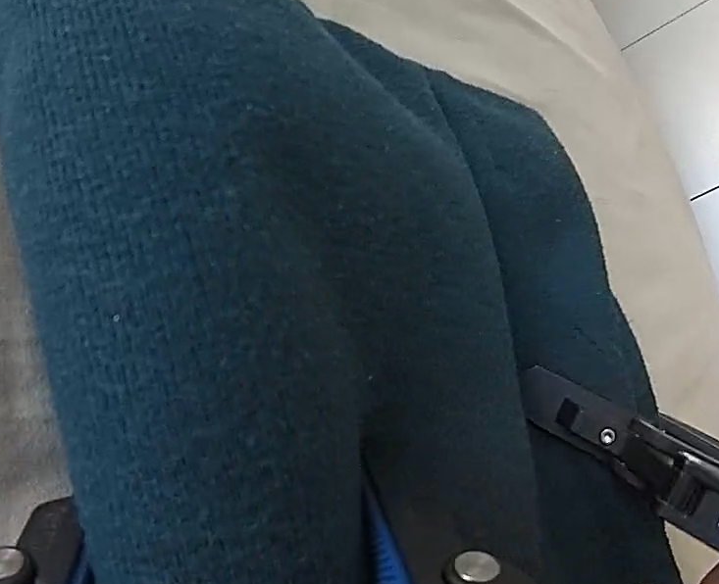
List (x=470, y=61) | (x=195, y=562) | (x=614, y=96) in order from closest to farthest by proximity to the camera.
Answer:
1. (x=195, y=562)
2. (x=470, y=61)
3. (x=614, y=96)

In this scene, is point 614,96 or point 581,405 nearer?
point 581,405

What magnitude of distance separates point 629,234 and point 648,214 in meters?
0.116

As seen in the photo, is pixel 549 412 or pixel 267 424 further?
pixel 549 412

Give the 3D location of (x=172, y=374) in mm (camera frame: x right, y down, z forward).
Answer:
(-26, 12, 80)

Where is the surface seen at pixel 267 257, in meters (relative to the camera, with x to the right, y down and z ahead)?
(-0.014, -0.005, 0.093)

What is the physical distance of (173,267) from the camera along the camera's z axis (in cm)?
8.3

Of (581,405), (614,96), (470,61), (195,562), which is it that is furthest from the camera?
(614,96)

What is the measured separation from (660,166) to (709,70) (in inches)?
39.42

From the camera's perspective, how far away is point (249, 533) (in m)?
0.077

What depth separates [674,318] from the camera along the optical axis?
518mm

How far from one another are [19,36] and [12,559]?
3.57 inches

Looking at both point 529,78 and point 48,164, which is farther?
point 529,78

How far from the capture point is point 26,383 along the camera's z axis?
0.365ft

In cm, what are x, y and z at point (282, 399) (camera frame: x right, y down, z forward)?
(-1.1, 1.6, 8.6)

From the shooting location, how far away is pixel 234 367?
0.272 feet

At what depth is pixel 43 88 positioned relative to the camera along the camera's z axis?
0.287 ft

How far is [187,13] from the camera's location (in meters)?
0.098

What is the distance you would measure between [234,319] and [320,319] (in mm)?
19

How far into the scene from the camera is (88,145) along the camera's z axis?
8.5cm

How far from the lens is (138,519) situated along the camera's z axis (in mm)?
75

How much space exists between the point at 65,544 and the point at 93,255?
4.4 cm
